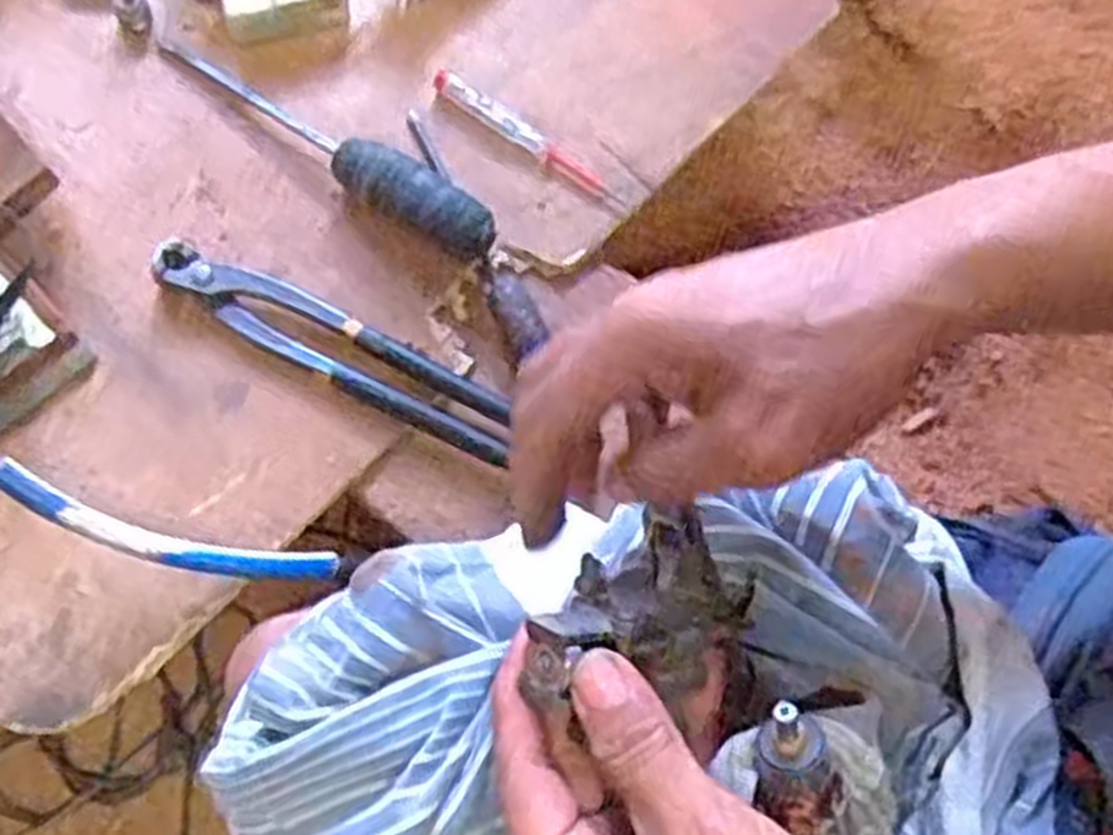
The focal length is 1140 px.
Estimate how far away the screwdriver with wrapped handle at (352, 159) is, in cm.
63.6
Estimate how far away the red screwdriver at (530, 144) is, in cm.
65.3
